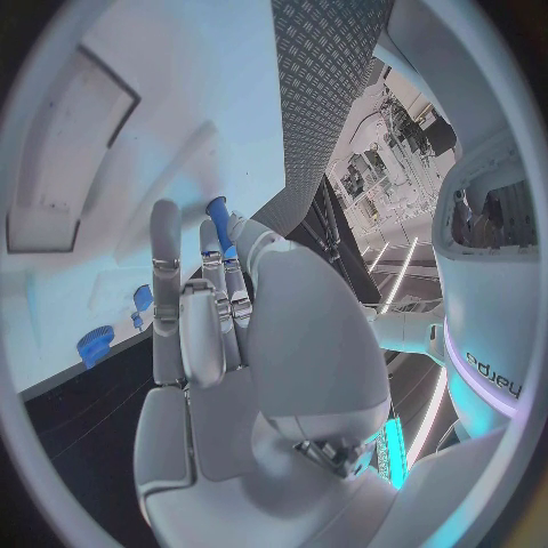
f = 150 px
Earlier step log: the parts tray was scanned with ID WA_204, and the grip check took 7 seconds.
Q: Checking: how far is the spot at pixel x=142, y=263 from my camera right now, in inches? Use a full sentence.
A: The distance from the camera to the spot at pixel x=142, y=263 is 4.4 inches.
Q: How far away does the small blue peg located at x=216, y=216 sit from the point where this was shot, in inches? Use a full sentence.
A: The image puts the small blue peg located at x=216, y=216 at a depth of 4.8 inches.
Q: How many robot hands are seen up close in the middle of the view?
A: One hand
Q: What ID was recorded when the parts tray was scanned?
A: The parts tray was scanned with ID WA_204.
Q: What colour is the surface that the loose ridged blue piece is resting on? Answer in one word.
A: White
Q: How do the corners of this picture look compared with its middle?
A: The corners are dark, while the middle is much brighter.
